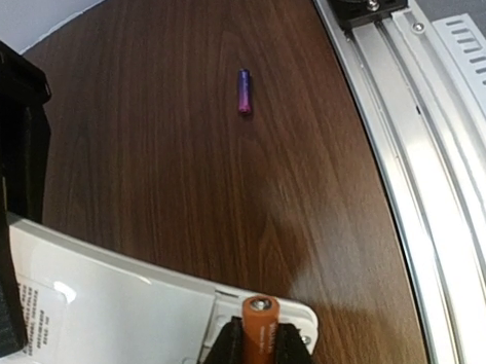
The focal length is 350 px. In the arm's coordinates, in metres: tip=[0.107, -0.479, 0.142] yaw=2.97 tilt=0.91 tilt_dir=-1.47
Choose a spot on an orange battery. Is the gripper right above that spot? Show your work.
Orange battery: at (260, 310)
Spot straight below the gripper: (259, 338)
Error right in the image ~ 0.005 m
Error up in the image ~ 0.009 m
Image right, in the arm's axes = (cos(yaw), sin(yaw)) = (cos(2.97), sin(2.97)) = (-0.985, 0.171)
Image up, in the arm's axes = (-sin(yaw), cos(yaw)) = (-0.171, -0.985)
Move = error right * image right + error up * image up = 0.005 * (-0.985, 0.171) + 0.009 * (-0.171, -0.985) = (-0.006, -0.008) m
New position = tip + move = (0.107, -0.479) + (-0.006, -0.008) = (0.101, -0.487) m
Length of the move = sqrt((-0.006)**2 + (-0.008)**2) = 0.010 m
Lined up (within 0.02 m)? 0.010 < 0.02, so yes
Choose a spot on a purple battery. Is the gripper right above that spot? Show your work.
Purple battery: at (244, 75)
Spot straight below the gripper: (259, 338)
Error right in the image ~ -0.057 m
Error up in the image ~ 0.200 m
Image right, in the arm's axes = (cos(yaw), sin(yaw)) = (cos(2.97), sin(2.97)) = (-0.985, 0.171)
Image up, in the arm's axes = (-sin(yaw), cos(yaw)) = (-0.171, -0.985)
Move = error right * image right + error up * image up = -0.057 * (-0.985, 0.171) + 0.200 * (-0.171, -0.985) = (0.022, -0.207) m
New position = tip + move = (0.107, -0.479) + (0.022, -0.207) = (0.129, -0.686) m
Length of the move = sqrt(0.022**2 + (-0.207)**2) = 0.208 m
Lined up (within 0.02 m)? 0.208 >= 0.02, so no
